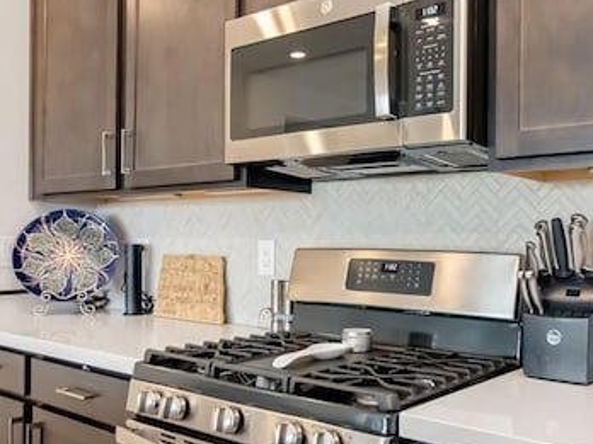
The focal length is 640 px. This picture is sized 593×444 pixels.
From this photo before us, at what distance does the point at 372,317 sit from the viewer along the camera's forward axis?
1.83 meters

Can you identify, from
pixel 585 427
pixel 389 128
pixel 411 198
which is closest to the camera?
pixel 585 427

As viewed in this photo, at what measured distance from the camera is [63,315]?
8.89 ft

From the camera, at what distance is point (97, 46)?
2.54m

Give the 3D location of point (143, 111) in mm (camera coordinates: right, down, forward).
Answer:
(-531, -386, 2317)

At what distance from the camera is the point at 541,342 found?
1385mm

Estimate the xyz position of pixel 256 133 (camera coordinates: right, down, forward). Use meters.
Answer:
(-0.11, -0.25, 1.86)

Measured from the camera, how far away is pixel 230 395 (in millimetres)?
1392

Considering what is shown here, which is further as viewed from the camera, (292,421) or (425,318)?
(425,318)

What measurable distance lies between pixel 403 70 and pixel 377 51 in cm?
7

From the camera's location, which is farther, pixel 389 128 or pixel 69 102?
pixel 69 102

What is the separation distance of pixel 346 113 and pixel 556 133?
0.52 meters

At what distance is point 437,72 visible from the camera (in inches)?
57.2

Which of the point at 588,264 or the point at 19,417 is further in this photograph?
the point at 19,417

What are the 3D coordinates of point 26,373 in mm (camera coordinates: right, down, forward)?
(-875, 497, 2124)

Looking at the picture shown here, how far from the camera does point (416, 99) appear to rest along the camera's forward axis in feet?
4.87

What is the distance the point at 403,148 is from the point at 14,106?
2004 millimetres

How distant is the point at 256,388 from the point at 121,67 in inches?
60.3

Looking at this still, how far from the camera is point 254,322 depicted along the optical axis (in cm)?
231

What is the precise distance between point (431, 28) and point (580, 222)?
575 mm

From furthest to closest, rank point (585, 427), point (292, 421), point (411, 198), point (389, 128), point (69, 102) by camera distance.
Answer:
1. point (69, 102)
2. point (411, 198)
3. point (389, 128)
4. point (292, 421)
5. point (585, 427)

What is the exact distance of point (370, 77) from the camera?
1.57 metres

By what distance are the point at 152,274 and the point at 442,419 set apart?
1852 millimetres
